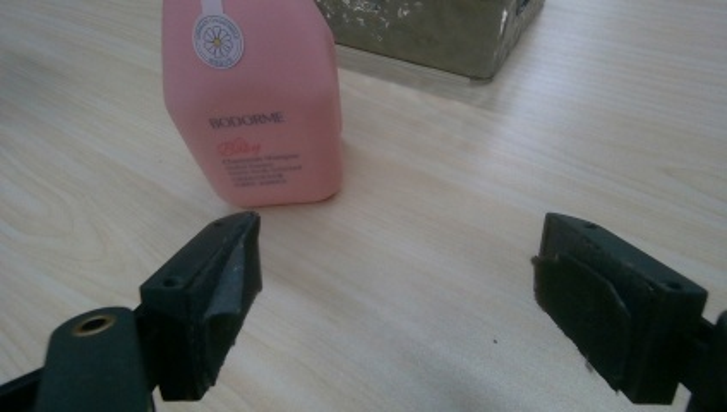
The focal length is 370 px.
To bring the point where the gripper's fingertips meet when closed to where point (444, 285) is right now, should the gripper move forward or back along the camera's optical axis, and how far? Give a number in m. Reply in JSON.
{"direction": "forward", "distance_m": 0.054}

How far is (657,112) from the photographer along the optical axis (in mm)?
229

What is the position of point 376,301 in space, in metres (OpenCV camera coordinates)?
(0.006, 0.042, 0.163)

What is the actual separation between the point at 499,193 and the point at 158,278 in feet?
0.56

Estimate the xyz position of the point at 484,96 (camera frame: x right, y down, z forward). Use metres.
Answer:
(0.081, -0.073, 0.248)

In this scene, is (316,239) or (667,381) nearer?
(667,381)

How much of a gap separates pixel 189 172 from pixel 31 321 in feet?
0.33

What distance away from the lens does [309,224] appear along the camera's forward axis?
0.631ft

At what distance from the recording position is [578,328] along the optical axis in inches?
3.15

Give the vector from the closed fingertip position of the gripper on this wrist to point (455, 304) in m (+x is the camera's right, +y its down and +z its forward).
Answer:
(0.031, 0.036, 0.048)

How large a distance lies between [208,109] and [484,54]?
0.18 m

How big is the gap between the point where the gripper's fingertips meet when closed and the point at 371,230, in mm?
75

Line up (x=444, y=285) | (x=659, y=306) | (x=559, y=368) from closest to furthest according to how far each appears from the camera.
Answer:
1. (x=659, y=306)
2. (x=559, y=368)
3. (x=444, y=285)

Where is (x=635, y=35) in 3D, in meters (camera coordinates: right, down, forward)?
(0.209, -0.131, 0.283)

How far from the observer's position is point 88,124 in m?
0.26

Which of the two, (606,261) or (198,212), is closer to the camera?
(606,261)

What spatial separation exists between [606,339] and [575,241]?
0.068 ft

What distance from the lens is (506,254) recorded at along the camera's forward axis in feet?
0.57

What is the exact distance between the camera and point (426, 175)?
0.680 feet

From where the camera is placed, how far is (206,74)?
0.14m

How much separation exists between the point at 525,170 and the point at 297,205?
12.6 centimetres

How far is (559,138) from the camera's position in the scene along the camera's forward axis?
220 millimetres

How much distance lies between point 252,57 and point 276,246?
0.09m

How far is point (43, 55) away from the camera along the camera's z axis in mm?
323

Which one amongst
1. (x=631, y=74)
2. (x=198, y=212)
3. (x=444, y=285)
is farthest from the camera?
(x=631, y=74)

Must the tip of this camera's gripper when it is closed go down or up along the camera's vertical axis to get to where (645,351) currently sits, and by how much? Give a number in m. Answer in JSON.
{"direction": "down", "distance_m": 0.019}

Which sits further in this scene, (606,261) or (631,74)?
(631,74)
